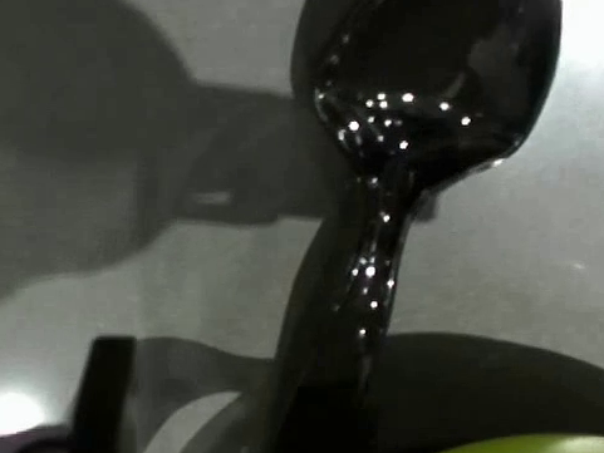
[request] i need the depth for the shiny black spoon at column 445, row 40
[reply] Around 22.5 centimeters.
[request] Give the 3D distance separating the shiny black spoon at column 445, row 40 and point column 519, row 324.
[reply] About 9.6 centimeters.
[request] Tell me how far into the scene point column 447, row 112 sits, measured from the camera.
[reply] That's 23.6 centimeters.
